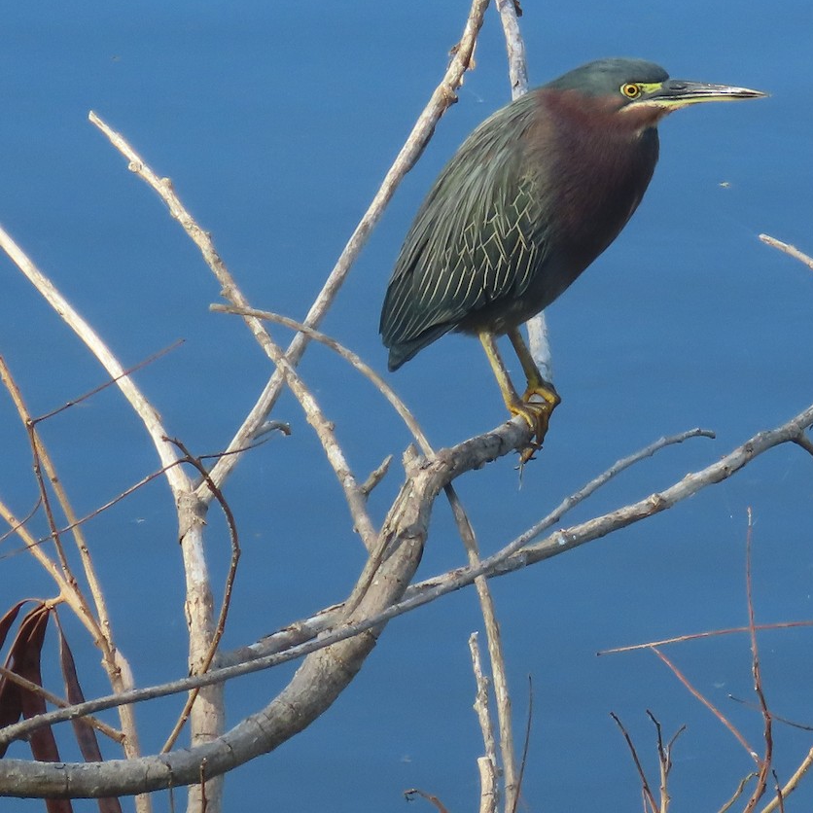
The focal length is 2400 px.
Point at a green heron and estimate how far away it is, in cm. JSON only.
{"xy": [531, 213], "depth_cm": 146.8}
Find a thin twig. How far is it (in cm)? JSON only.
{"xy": [257, 333], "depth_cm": 117.4}
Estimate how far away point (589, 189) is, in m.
1.458
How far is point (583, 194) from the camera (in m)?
1.460
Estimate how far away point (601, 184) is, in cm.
145.6
